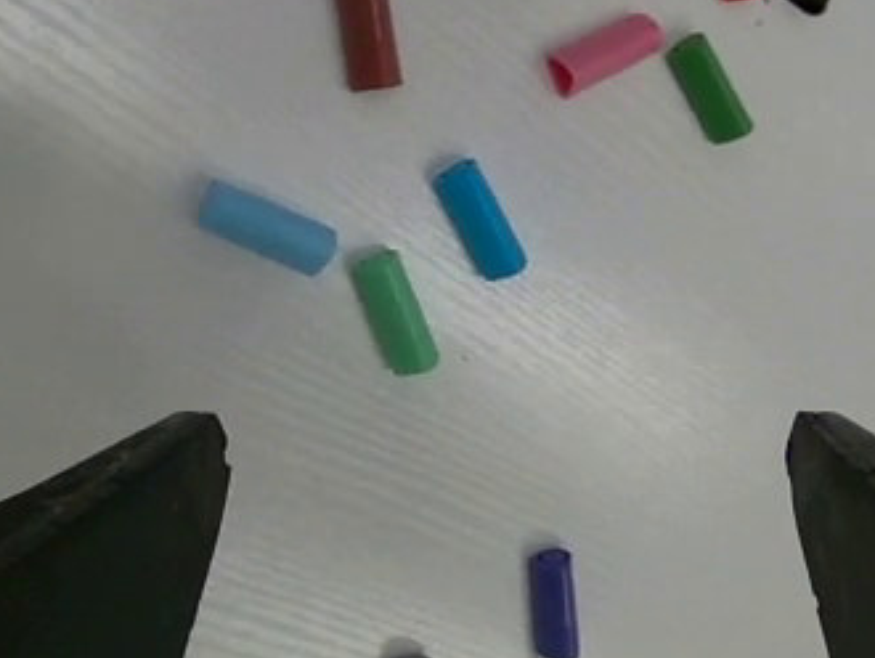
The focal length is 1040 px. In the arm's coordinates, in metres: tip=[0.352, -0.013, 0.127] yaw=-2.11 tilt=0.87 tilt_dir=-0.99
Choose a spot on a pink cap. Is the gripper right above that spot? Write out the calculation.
Pink cap: pixel (605, 51)
Where the gripper would land: (302, 330)
Gap right in the image ≈ 0.079 m
Gap up in the image ≈ 0.068 m
Image right, in the arm's axes = (cos(yaw), sin(yaw)) = (cos(-2.11), sin(-2.11)) = (-0.513, -0.858)
Image up, in the arm's axes = (-sin(yaw), cos(yaw)) = (0.858, -0.513)
Move = gap right * image right + gap up * image up = 0.079 * (-0.513, -0.858) + 0.068 * (0.858, -0.513) = (0.018, -0.103) m
Target = tip + move = (0.352, -0.013) + (0.018, -0.103) = (0.370, -0.116) m
Length of the move = sqrt(0.018^2 + (-0.103)^2) = 0.105 m
Lined up (within 0.02 m)? 0.105 >= 0.02, so no
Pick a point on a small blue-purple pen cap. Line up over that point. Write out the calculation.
Small blue-purple pen cap: pixel (552, 566)
Where the gripper would land: (302, 330)
Gap right in the image ≈ 0.068 m
Gap up in the image ≈ -0.071 m
Image right, in the arm's axes = (cos(yaw), sin(yaw)) = (cos(-2.11), sin(-2.11)) = (-0.513, -0.858)
Image up, in the arm's axes = (-sin(yaw), cos(yaw)) = (0.858, -0.513)
Move = gap right * image right + gap up * image up = 0.068 * (-0.513, -0.858) + (-0.071) * (0.858, -0.513) = (-0.096, -0.022) m
Target = tip + move = (0.352, -0.013) + (-0.096, -0.022) = (0.256, -0.035) m
Length of the move = sqrt((-0.096)^2 + (-0.022)^2) = 0.098 m
Lined up to begin with (within 0.02 m)? 0.098 >= 0.02, so no
